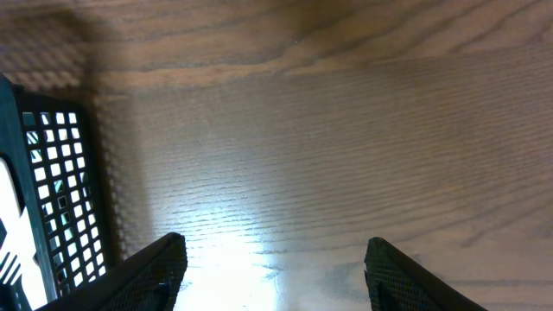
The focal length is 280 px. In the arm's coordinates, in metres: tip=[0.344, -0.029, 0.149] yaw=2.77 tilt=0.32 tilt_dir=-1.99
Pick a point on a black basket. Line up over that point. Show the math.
Black basket: pixel (47, 149)
Where the gripper would land: (272, 174)
Error right in the image ≈ -0.156 m
Error up in the image ≈ 0.026 m
Image right, in the arm's axes = (cos(yaw), sin(yaw)) = (cos(2.77), sin(2.77)) = (-0.932, 0.363)
Image up, in the arm's axes = (-sin(yaw), cos(yaw)) = (-0.363, -0.932)
Move = error right × image right + error up × image up = -0.156 × (-0.932, 0.363) + 0.026 × (-0.363, -0.932) = (0.136, -0.081) m
New position = tip + move = (0.344, -0.029) + (0.136, -0.081) = (0.480, -0.110) m
Distance to move = √(0.136² + (-0.081)²) = 0.158 m
Lined up to begin with (within 0.02 m)? 0.158 ≥ 0.02, so no
